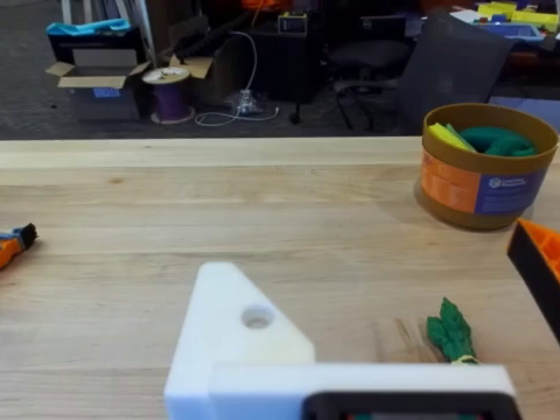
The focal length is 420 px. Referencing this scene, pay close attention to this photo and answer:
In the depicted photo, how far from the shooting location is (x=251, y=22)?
325.1cm

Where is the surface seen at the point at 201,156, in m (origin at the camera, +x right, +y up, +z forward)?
(-0.114, 0.077, 0.630)

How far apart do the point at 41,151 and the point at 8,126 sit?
273.3 cm

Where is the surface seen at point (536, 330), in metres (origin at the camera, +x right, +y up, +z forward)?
(0.219, -0.103, 0.346)

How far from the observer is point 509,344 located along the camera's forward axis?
337mm

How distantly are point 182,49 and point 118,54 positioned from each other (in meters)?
0.423

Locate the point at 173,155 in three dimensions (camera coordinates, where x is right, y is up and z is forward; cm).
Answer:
(-15.5, 7.9, 63.7)

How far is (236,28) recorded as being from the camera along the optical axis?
3.205 meters

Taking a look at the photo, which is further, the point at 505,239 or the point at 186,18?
the point at 186,18

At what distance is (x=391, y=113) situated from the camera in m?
2.918

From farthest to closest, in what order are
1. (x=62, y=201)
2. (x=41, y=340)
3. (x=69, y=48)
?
(x=69, y=48) → (x=62, y=201) → (x=41, y=340)

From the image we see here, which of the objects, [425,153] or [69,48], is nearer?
[425,153]

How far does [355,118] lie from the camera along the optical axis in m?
2.898

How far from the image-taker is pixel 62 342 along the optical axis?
370 millimetres

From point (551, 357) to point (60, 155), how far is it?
66.2 centimetres

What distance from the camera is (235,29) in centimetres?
319.2

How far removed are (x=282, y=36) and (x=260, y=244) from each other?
2.720 m

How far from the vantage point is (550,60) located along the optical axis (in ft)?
4.302

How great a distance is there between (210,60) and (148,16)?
469mm

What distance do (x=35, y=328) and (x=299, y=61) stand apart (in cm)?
281.7

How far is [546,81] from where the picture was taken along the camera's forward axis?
162.3 centimetres

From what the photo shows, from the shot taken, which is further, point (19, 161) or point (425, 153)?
point (19, 161)

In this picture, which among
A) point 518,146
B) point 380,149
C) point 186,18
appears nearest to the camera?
point 518,146
